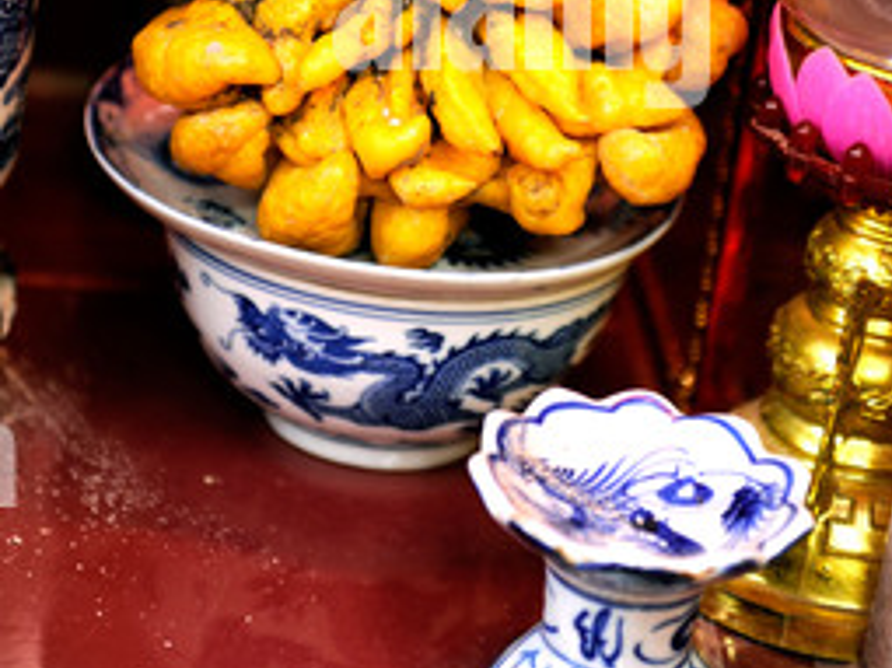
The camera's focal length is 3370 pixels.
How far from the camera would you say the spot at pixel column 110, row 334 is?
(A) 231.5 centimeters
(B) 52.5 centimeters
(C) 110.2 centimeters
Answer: (C)
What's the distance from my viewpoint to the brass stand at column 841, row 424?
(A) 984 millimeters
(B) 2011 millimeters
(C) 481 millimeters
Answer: (A)
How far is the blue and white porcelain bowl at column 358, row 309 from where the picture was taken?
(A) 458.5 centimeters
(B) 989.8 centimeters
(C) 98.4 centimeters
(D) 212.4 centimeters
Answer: (C)
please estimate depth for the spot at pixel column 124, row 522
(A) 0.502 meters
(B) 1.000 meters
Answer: (B)
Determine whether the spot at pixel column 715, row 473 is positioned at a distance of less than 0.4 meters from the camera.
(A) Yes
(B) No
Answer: (B)
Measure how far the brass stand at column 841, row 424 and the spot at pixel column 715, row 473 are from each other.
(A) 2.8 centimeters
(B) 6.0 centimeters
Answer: (B)
